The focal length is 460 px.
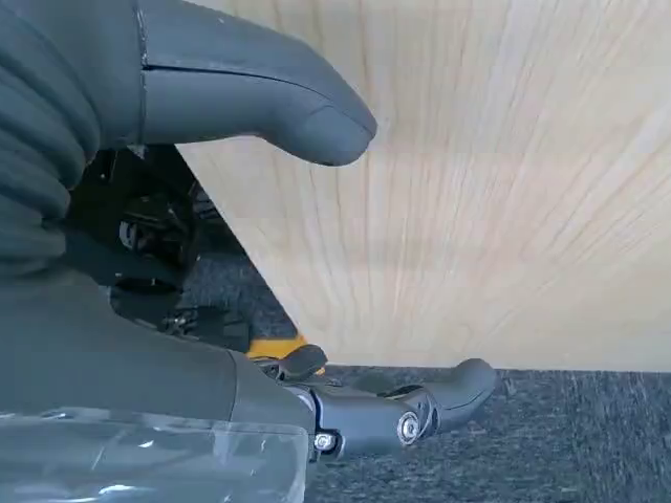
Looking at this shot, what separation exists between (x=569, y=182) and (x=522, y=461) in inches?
21.36

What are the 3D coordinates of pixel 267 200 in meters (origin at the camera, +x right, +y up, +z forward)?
(-0.033, 0.026, 0.233)

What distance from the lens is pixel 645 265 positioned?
10.76 inches

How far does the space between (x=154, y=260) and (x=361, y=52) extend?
29.4 cm

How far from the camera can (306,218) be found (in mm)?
248

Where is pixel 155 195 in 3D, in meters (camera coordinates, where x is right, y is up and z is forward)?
(-0.145, 0.046, 0.382)

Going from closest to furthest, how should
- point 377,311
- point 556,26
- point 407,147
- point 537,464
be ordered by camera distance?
point 556,26
point 407,147
point 377,311
point 537,464

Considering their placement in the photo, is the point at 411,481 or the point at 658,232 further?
the point at 411,481

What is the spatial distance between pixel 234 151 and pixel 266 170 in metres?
0.017

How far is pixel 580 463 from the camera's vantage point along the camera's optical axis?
0.598m

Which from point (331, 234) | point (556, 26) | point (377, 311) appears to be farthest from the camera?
point (377, 311)

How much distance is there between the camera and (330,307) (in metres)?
0.403

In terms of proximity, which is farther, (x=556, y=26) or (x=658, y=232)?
(x=658, y=232)

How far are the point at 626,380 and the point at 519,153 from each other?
0.628 metres

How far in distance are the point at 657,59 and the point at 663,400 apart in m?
0.689

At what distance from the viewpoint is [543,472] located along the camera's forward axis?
0.596 metres

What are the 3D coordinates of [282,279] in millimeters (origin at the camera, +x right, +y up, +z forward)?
(-39, -21, 343)

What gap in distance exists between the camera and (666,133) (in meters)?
0.158

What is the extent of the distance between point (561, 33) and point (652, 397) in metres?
0.703

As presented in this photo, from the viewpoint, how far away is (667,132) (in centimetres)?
15.7

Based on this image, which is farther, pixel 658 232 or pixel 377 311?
pixel 377 311

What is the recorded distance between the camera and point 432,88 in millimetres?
149

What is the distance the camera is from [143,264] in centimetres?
37.1
